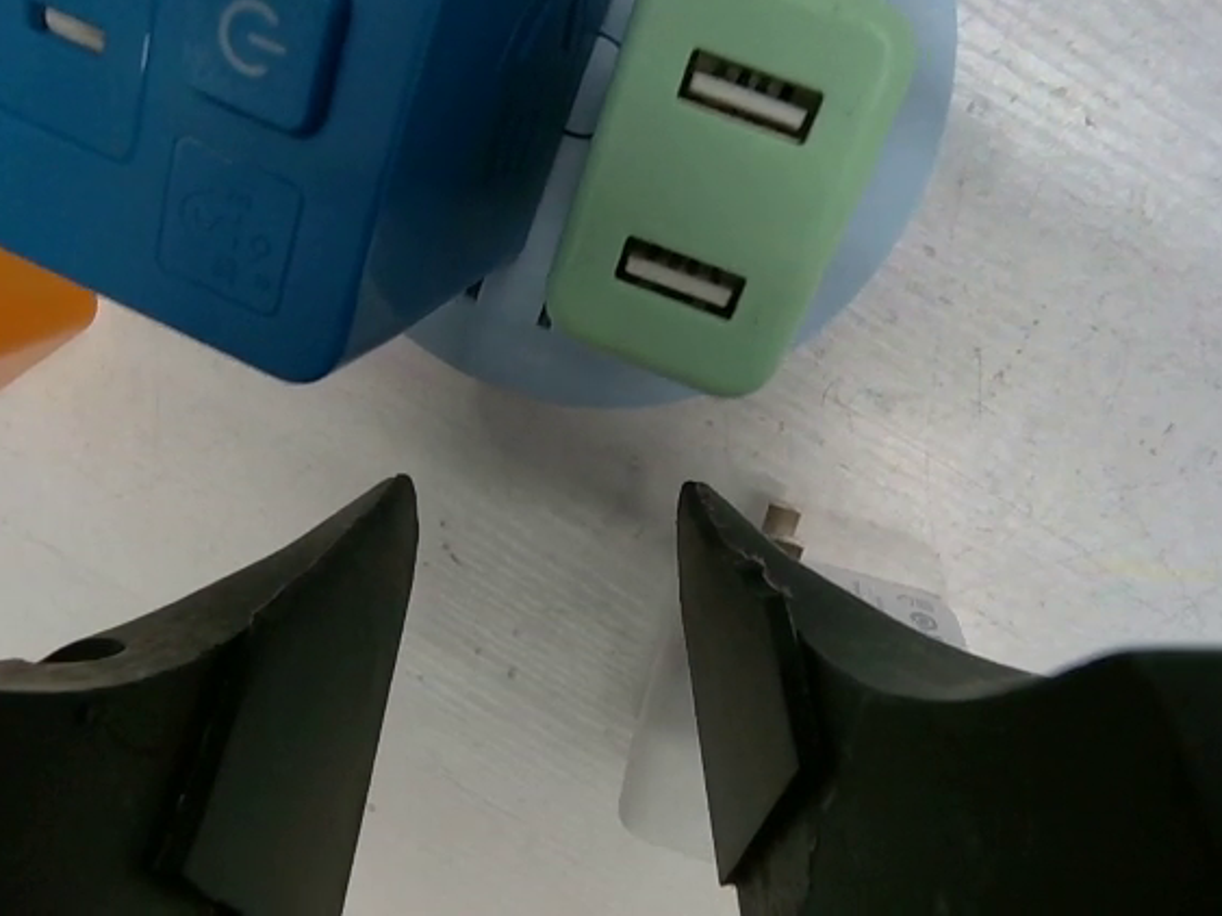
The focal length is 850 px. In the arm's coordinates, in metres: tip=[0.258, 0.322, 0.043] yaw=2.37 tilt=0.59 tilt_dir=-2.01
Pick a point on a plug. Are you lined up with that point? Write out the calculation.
Plug: pixel (765, 70)
Spot straight below the gripper: (578, 444)
Gap right in the picture ≈ 0.033 m
Gap up in the picture ≈ 0.069 m
Picture right, in the arm's axes = (cos(yaw), sin(yaw)) = (cos(2.37), sin(2.37)) = (-0.717, 0.697)
Picture up, in the arm's axes = (-sin(yaw), cos(yaw)) = (-0.697, -0.717)
Move = gap right × picture right + gap up × picture up = 0.033 × (-0.717, 0.697) + 0.069 × (-0.697, -0.717) = (-0.072, -0.026) m
Goal = tip + move = (0.258, 0.322) + (-0.072, -0.026) = (0.186, 0.296) m
Distance to move = √((-0.072)² + (-0.026)²) = 0.077 m
Lined up (within 0.02 m)? 0.077 ≥ 0.02, so no
